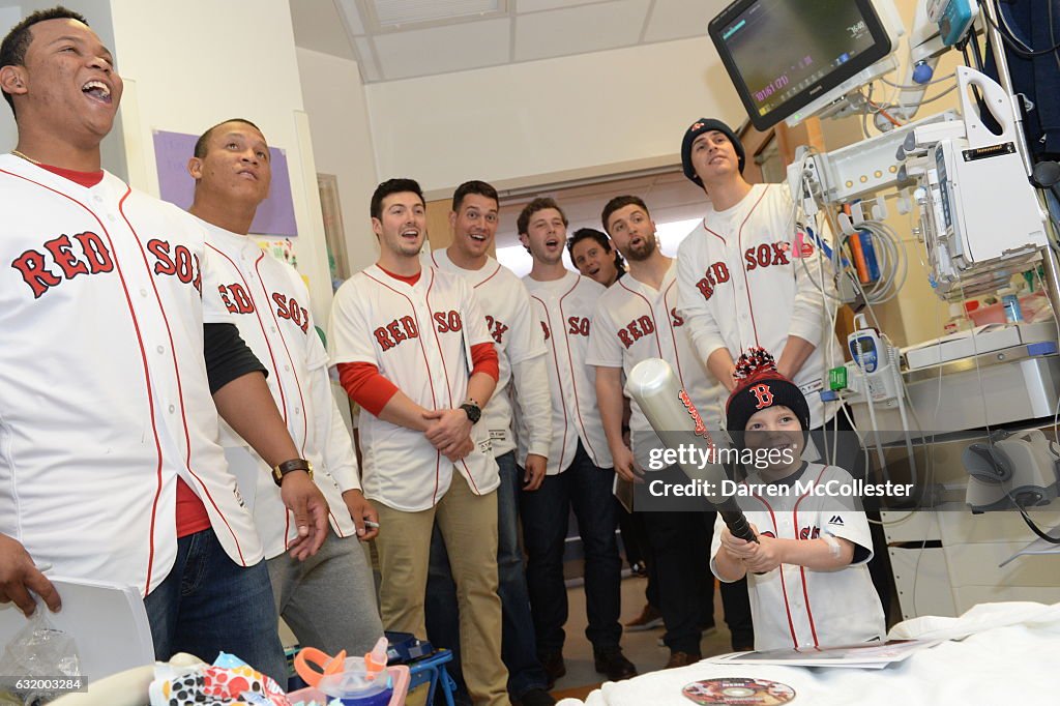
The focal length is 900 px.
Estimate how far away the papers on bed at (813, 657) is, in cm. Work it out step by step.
Endpoints: (711, 660), (940, 644)
True size ~ 29.2 cm
Size in pixels = sqrt((940 - 711)**2 + (660 - 644)**2) = 230 px
Depth = focal length * true size / size in pixels = 900 * 29.2 / 230 = 114.3 cm
